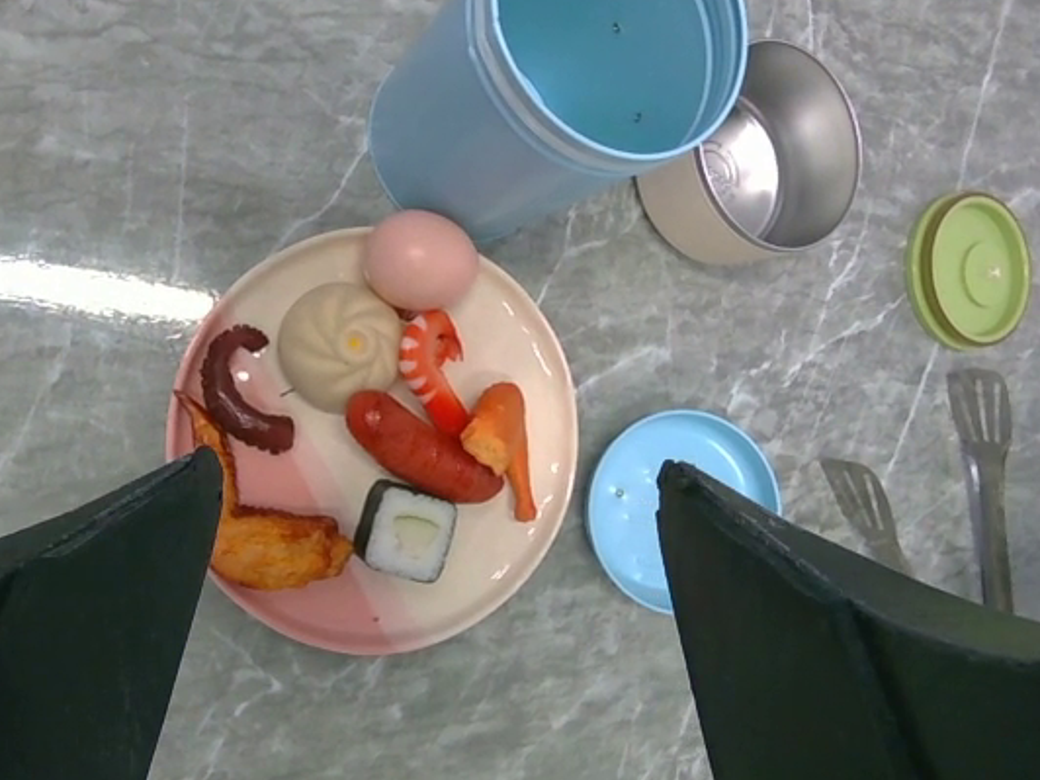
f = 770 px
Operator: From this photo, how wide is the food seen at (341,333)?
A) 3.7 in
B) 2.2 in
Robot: B) 2.2 in
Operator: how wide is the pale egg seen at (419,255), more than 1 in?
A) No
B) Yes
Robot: B) Yes
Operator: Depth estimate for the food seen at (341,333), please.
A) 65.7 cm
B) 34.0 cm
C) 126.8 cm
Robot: B) 34.0 cm
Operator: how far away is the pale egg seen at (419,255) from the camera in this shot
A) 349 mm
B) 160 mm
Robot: A) 349 mm
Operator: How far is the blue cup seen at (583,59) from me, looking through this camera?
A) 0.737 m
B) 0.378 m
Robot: B) 0.378 m
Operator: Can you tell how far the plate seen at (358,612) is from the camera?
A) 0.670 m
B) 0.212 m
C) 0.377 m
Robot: C) 0.377 m
